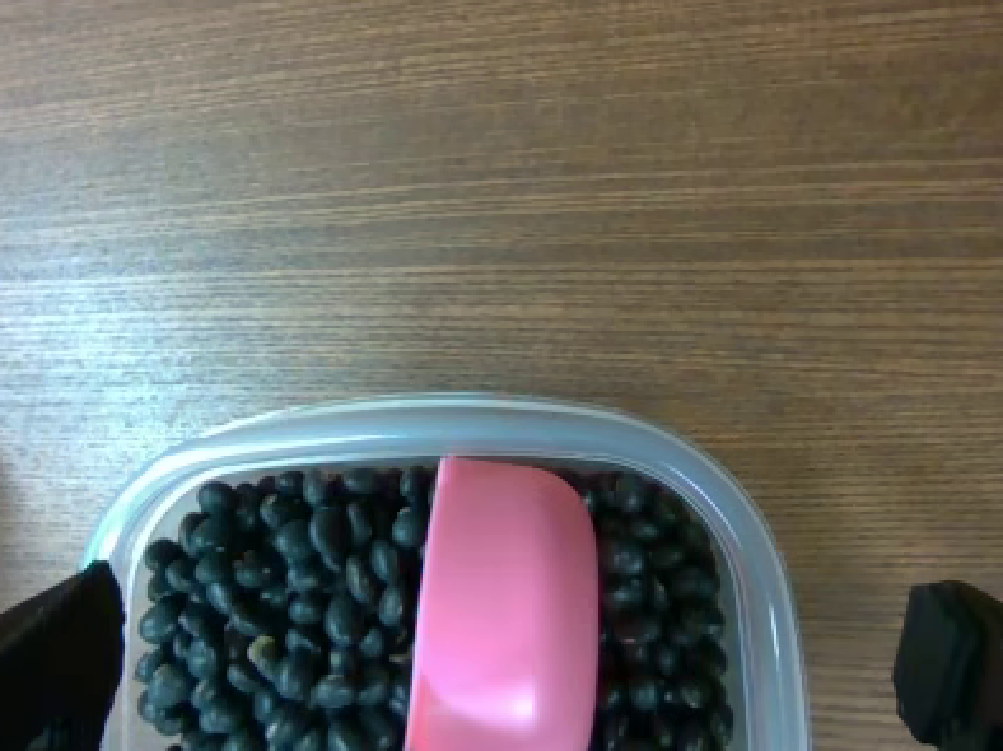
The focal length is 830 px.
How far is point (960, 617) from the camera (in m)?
0.09
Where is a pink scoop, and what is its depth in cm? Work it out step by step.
Location: (507, 640)
Endpoints: (418, 614), (598, 632)
Apparent span = sqrt((598 - 418)^2 + (632 - 614)^2) = 181 px
Physical span: about 3.5 cm
Depth = focal length * physical span / apparent span = 830 * 3.5 / 181 = 16.0 cm
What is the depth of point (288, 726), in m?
0.18
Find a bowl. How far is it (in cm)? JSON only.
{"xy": [411, 428], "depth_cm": 18.0}
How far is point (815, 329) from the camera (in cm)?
23.3
